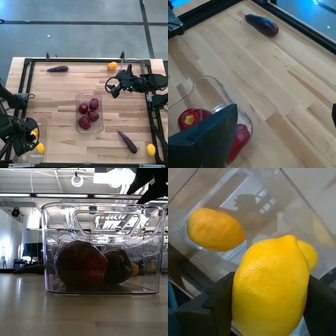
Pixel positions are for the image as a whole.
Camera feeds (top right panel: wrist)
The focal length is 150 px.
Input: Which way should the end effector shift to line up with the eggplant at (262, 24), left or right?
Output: Left.
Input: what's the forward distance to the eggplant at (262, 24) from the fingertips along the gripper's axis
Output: 438 millimeters.
